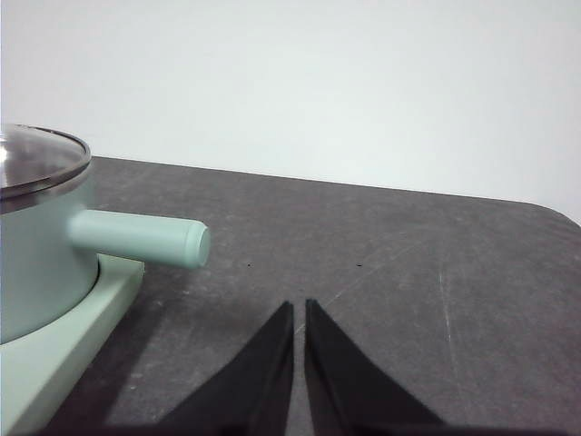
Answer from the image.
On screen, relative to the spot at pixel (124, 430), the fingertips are higher.
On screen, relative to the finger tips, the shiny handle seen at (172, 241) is higher.
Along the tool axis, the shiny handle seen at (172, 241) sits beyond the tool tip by 12.1cm.
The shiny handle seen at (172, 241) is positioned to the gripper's left.
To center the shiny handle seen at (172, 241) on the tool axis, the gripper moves 7.6cm to the left and 3.1cm down.
